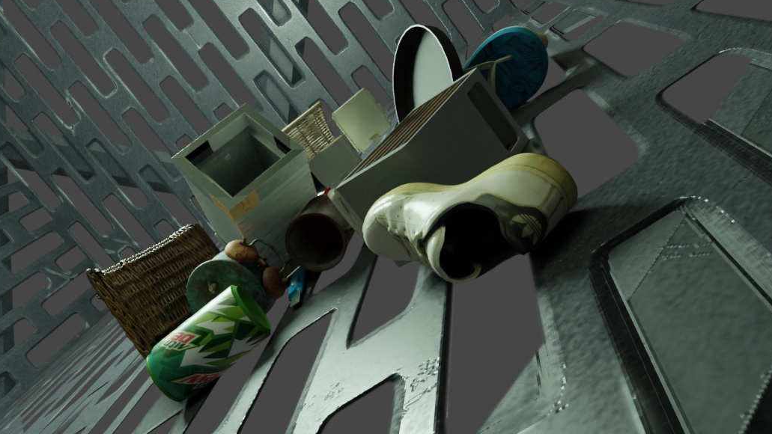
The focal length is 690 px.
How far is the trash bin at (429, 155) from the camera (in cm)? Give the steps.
Edges: (344, 217), (503, 106)
Physical span ≈ 23.3 cm
Span in pixels = sqrt((503 - 344)^2 + (217 - 106)^2) = 194 px
Distance from the camera = focal length * physical span / span in pixels = 690 * 23.3 / 194 = 82.9 cm
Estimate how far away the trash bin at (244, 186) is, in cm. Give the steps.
Edges: (194, 139), (286, 265)
Physical span ≈ 25.0 cm
Span in pixels = sqrt((286 - 194)^2 + (265 - 139)^2) = 156 px
Distance from the camera = focal length * physical span / span in pixels = 690 * 25.0 / 156 = 110.6 cm
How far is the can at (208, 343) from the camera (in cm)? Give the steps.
Edges: (156, 385), (258, 305)
Physical span ≈ 16.8 cm
Span in pixels = sqrt((258 - 156)^2 + (385 - 305)^2) = 130 px
Distance from the camera = focal length * physical span / span in pixels = 690 * 16.8 / 130 = 89.2 cm
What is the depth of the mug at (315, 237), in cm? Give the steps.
Edges: (300, 213), (337, 265)
Physical span ≈ 9.5 cm
Span in pixels = sqrt((337 - 300)^2 + (265 - 213)^2) = 64 px
Distance from the camera = focal length * physical span / span in pixels = 690 * 9.5 / 64 = 102.4 cm
